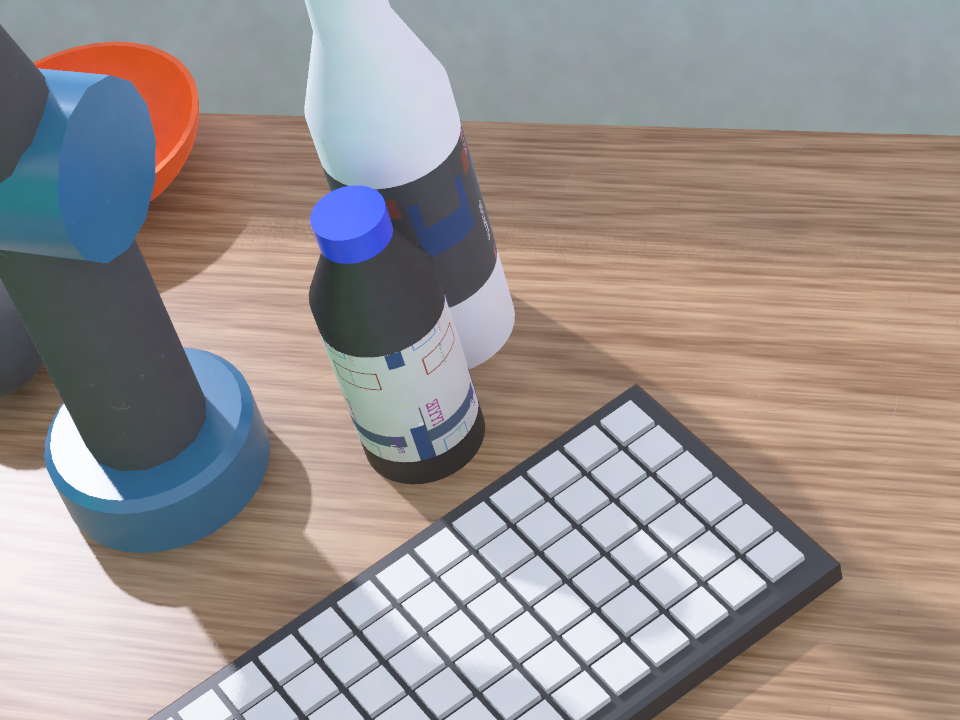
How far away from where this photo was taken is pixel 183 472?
100.0cm

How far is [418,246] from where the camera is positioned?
964 mm

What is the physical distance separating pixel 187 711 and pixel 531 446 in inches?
7.30

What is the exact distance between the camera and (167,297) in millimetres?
1123

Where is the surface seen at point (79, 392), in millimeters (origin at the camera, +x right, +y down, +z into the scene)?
(-161, 13, 971)

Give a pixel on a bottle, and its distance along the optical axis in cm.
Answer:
(392,341), 95.1 cm

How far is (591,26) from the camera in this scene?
128.0 centimetres

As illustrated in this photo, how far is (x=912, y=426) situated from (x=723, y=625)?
12.8cm

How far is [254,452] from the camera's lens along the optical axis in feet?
3.35

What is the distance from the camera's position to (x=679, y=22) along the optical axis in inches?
49.68

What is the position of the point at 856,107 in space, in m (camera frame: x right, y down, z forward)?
(0.199, -0.134, 1.276)

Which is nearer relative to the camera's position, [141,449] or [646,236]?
[141,449]

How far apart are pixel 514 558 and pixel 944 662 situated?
0.566ft

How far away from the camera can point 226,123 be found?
3.928 ft

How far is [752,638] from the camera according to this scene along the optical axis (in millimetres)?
922

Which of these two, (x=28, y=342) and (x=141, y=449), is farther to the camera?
(x=28, y=342)

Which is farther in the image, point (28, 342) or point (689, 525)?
point (28, 342)

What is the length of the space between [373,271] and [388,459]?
0.10 metres
